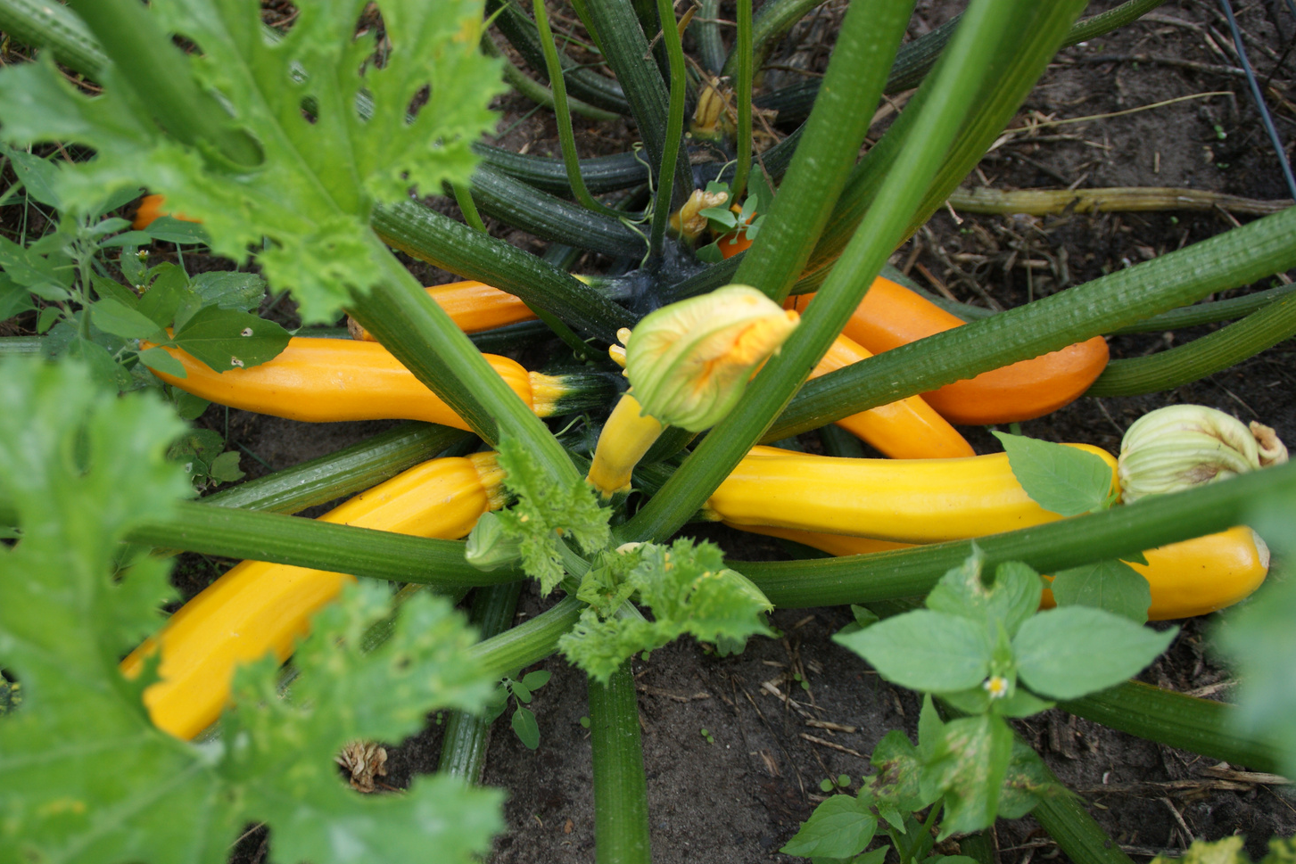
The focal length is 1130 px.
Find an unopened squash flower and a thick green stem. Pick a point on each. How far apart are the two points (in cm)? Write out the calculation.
Unopened squash flower: pixel (685, 373), depth ≈ 36.2 cm
Thick green stem: pixel (340, 470), depth ≈ 53.2 cm
Gap in the image plane ≈ 14.9 cm
Depth gap = 53.2 - 36.2 = 17.0 cm
Straight-line distance = √(gap in the image plane² + depth gap²) = √(14.9² + 17.0²) = 22.6 cm
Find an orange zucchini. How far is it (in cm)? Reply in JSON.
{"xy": [1168, 565], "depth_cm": 47.0}
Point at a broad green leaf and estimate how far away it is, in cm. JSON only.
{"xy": [670, 598], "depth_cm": 38.8}
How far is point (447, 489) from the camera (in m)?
0.515
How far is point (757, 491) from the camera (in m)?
0.511
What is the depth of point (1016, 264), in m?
0.650
